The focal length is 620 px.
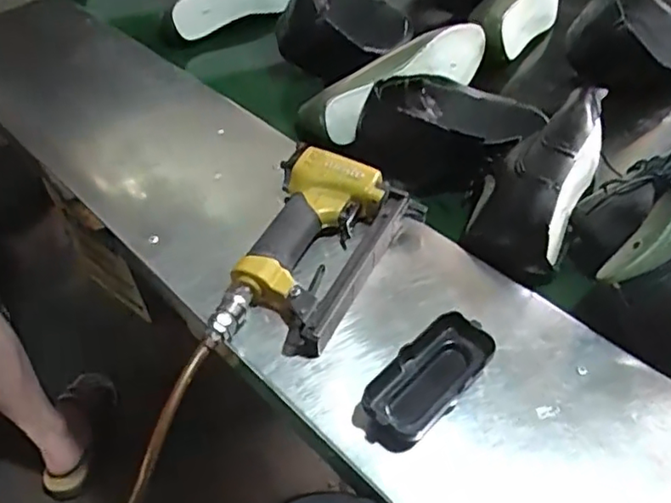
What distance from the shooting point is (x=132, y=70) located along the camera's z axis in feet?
2.796

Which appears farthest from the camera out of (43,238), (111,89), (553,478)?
(43,238)

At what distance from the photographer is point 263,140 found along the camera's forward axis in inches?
39.56

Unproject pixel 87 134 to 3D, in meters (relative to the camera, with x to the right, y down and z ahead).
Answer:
(-0.411, -0.193, 1.020)

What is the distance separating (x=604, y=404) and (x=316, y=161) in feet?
1.080

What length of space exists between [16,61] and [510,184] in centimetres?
70.6

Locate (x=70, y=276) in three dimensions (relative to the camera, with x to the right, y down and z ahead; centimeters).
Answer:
(-64.1, 6.0, 148.8)

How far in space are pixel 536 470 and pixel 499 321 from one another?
0.425 feet

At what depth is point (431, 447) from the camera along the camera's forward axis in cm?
44.6

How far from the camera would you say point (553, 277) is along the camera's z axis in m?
0.586

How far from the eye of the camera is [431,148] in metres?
0.644

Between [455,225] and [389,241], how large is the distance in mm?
127

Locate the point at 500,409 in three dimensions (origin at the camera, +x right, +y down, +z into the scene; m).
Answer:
(0.124, 0.119, 0.462)

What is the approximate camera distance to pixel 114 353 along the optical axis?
5.237ft

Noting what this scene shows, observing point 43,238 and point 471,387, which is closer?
point 471,387

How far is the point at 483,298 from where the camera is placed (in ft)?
1.781

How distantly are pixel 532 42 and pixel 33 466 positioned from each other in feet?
3.765

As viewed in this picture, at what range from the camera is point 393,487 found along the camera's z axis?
1.429 ft

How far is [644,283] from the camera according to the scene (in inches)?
19.19

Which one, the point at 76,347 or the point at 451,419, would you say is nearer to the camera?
the point at 451,419

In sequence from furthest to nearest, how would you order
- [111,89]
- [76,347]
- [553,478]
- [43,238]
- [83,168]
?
1. [76,347]
2. [43,238]
3. [83,168]
4. [111,89]
5. [553,478]

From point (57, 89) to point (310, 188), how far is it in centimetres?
54.0

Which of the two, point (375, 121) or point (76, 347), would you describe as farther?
point (76, 347)
